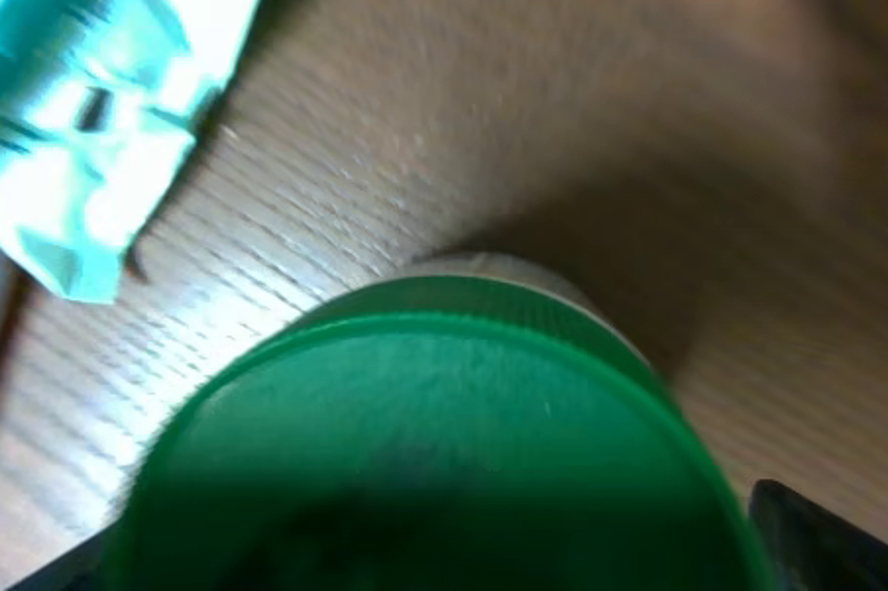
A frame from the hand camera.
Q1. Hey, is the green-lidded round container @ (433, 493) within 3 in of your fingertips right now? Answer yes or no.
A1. Yes

